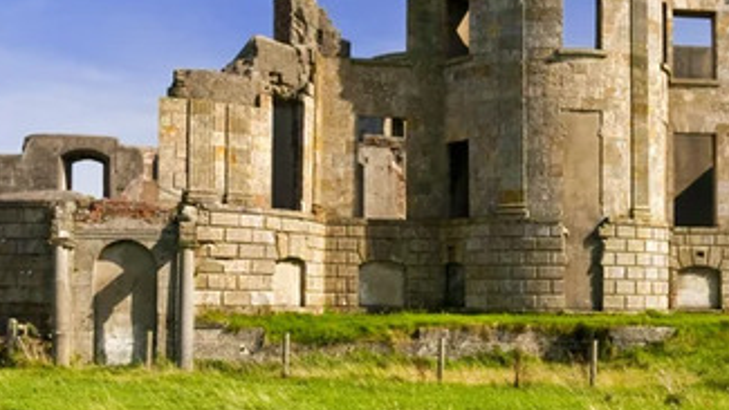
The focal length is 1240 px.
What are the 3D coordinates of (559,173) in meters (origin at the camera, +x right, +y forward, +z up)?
(4.36, 27.85, 0.71)

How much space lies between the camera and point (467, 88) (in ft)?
94.9

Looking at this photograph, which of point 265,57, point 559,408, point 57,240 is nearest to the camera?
point 559,408

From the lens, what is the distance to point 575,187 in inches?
1099

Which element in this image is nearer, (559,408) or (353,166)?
(559,408)

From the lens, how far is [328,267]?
29171 millimetres

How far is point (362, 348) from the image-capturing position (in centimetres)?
2333

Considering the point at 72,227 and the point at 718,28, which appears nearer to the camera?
the point at 72,227

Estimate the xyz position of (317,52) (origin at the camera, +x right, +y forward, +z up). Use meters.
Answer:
(-1.14, 29.92, 3.69)

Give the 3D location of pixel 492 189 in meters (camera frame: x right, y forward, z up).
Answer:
(2.91, 28.33, 0.36)

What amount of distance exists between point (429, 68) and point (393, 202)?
755cm

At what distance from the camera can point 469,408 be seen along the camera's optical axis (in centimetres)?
1597

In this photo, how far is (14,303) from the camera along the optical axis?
23823 mm

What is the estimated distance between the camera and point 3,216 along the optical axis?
23.9 meters

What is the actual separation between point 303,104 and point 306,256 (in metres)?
3.66

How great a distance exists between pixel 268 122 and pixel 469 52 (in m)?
5.07

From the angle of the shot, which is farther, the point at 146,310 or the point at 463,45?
the point at 463,45

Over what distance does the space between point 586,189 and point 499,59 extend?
3.55 meters

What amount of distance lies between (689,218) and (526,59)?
8.87 metres

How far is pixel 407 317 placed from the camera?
26038mm

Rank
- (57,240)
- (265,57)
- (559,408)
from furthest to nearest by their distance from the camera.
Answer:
(265,57) → (57,240) → (559,408)

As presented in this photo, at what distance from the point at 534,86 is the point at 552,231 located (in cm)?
330

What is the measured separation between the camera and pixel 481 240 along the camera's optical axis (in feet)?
92.8
